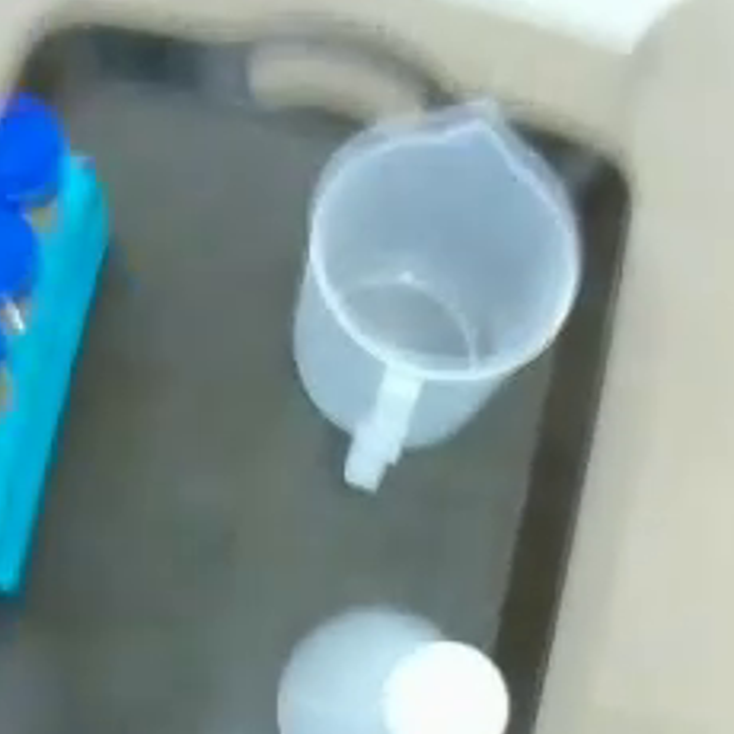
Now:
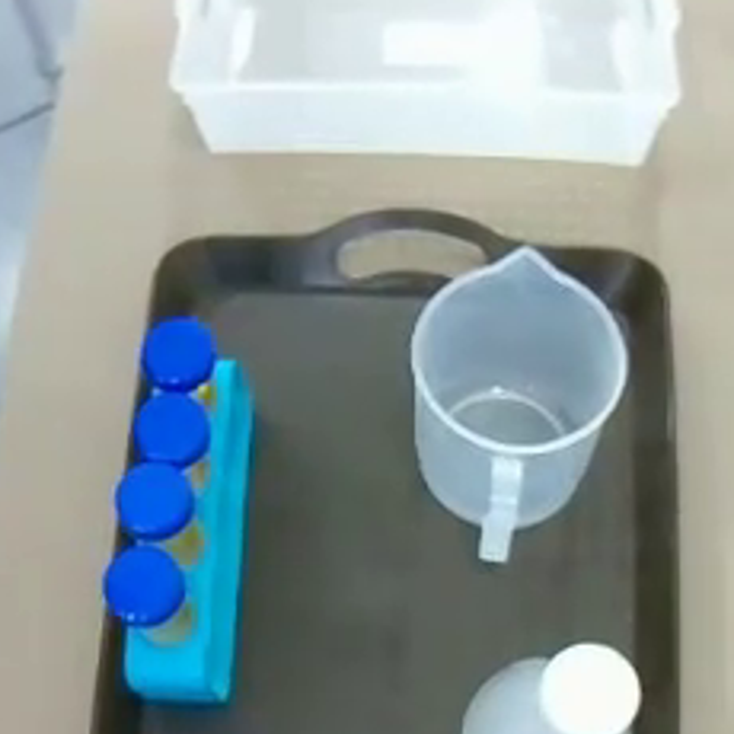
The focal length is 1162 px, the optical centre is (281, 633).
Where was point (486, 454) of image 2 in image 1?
[378, 365]
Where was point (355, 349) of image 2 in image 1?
[245, 186]
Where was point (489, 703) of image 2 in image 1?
[320, 653]
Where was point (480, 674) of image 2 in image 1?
[315, 613]
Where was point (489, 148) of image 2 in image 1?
out of view
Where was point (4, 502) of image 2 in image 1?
out of view
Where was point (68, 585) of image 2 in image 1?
out of view
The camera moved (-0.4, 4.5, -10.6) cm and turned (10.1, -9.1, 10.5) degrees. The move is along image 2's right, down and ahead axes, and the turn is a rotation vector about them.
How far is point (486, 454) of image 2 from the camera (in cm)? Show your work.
Match in image 1: (378, 365)
Lens distortion: small
Corrected for the turn = (378, 365) rotated by (-10.1, 9.1, -10.5) degrees = (530, 540)
Disparity in y = 540 - 454 = 86 px
Pixels from centre = 540 - 633 = -93 px
Depth = (focal length * move down - pixels from centre * move ahead) / disparity = (1162 * 4.5 - (-93) * (-10.6)) / 86 = (5229 - 985.8) / 86 = 4243.2 / 86 = 49.3 cm
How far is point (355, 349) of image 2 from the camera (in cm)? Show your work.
Match in image 1: (245, 186)
Lens distortion: too large to triangulate
Depth by eye: about 63.3 cm
